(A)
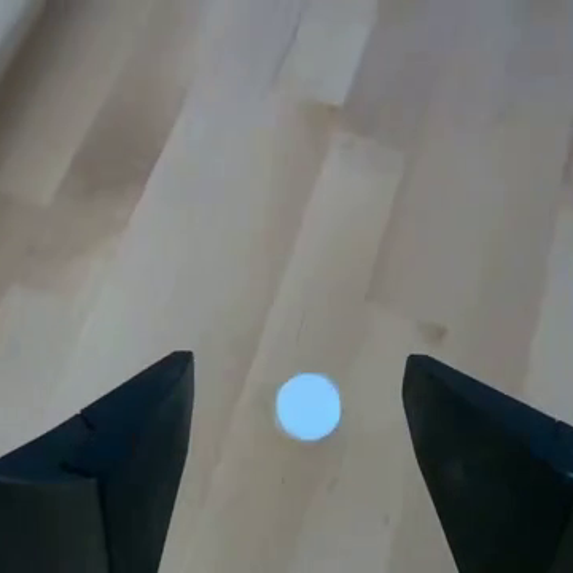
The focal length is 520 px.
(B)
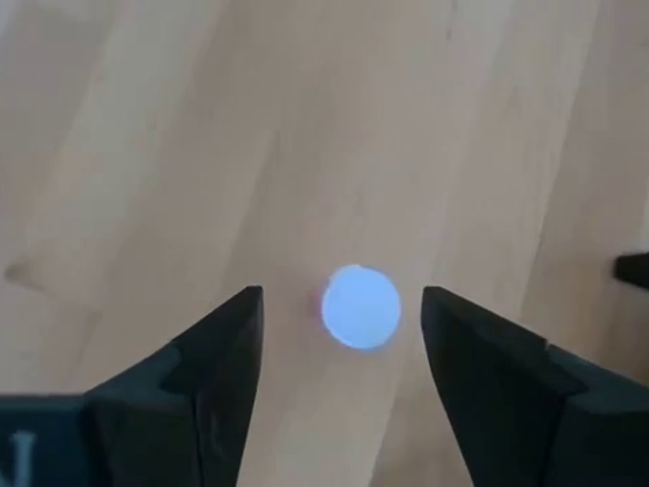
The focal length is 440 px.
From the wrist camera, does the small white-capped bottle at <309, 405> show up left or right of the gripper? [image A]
Right.
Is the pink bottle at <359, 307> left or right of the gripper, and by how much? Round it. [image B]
Right: 1 centimeter.
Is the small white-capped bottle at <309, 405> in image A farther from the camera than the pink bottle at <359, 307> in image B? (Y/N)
Y.
